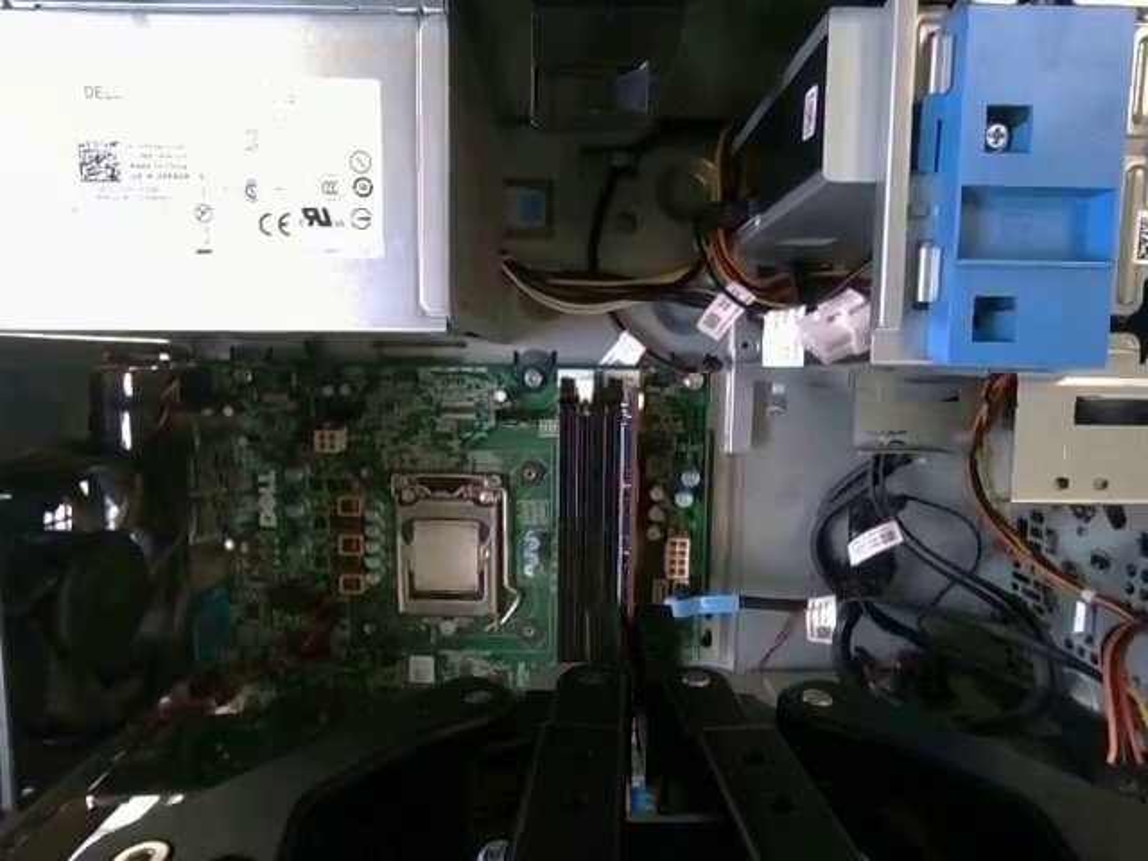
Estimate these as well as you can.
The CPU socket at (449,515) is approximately 4.9 centimeters in width.
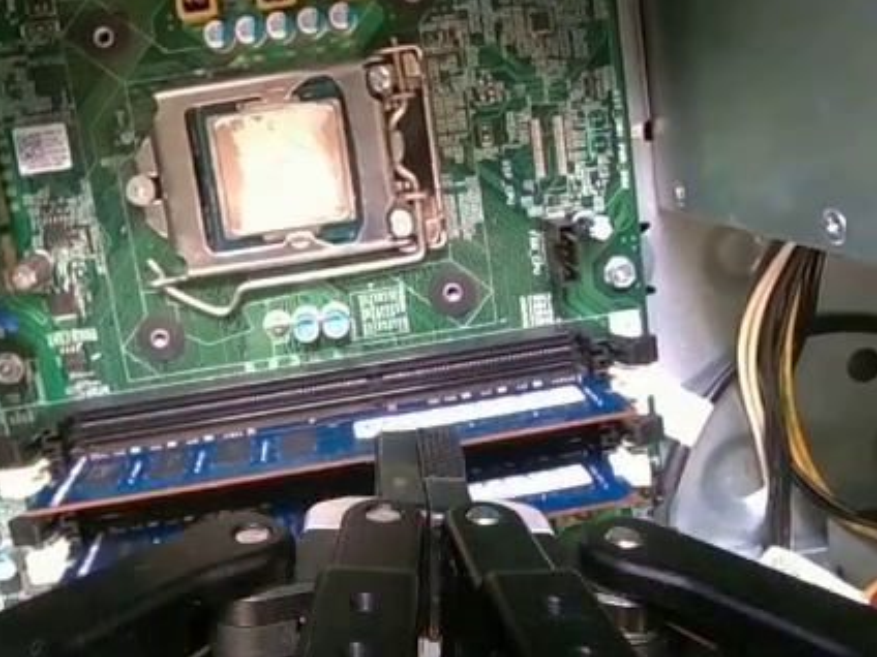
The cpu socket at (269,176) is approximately 5.1 centimeters in width.
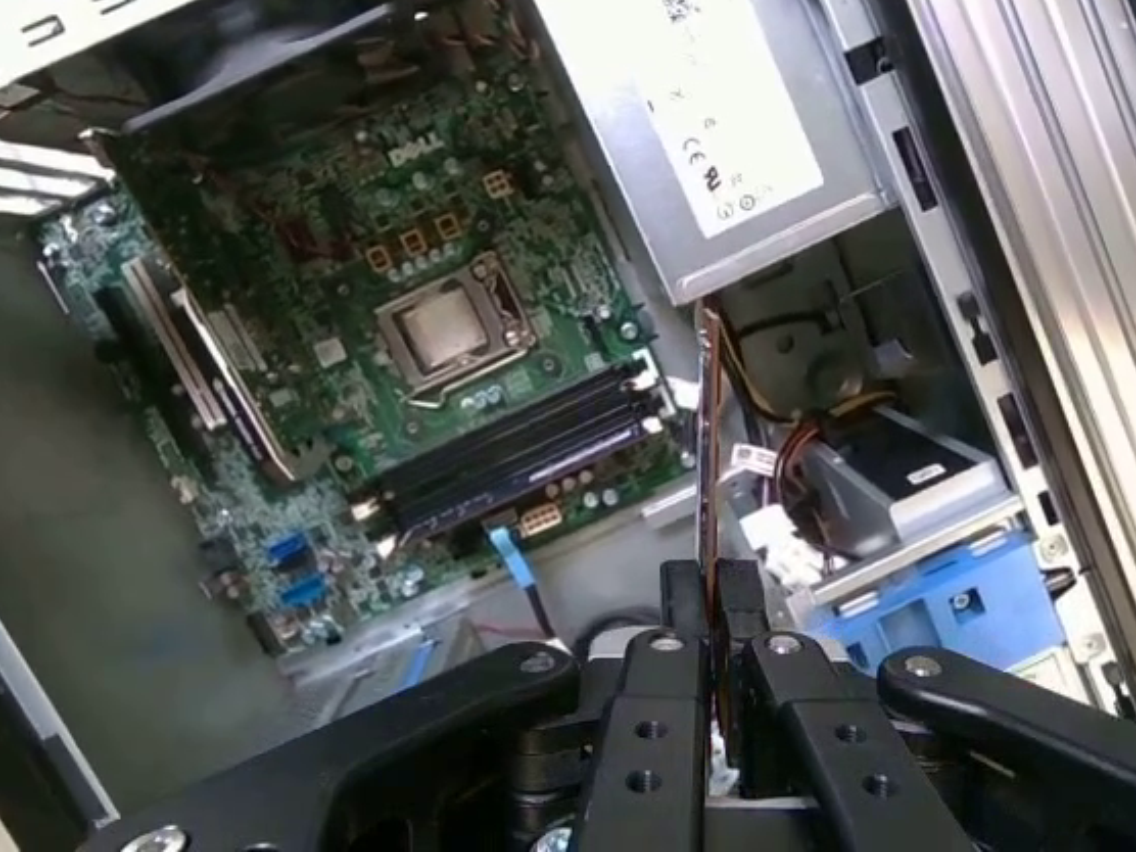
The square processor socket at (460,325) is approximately 6.7 centimeters in width.
